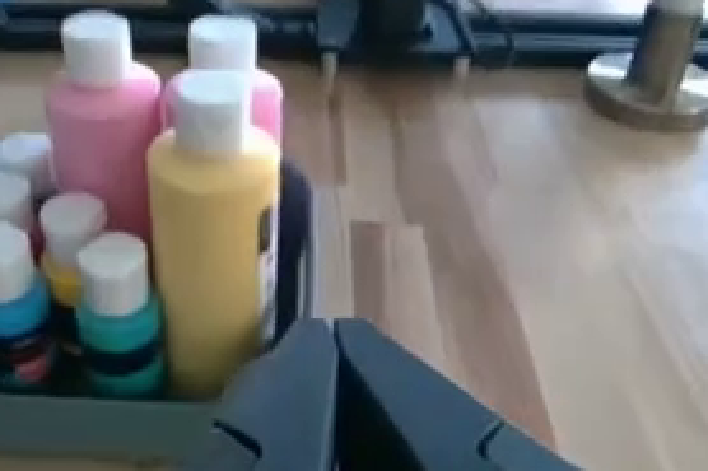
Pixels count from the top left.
> Does the right half of the photo contain less or more of the yellow bottle at pixel [212, 156] than the left half?
less
> In the camera image, which way does the gripper travel when it goes straight from the yellow bottle at pixel [212, 156] over to the pink squeeze bottle at pixel [105, 87]: left or right?
left
> To grab the white cap at pixel [115, 255], should the gripper move toward the right or left side of the image?
left
> If you rotated this photo by 180 degrees, would the white cap at pixel [115, 255] be the higher of the two, compared with the pink squeeze bottle at pixel [105, 87]?
yes
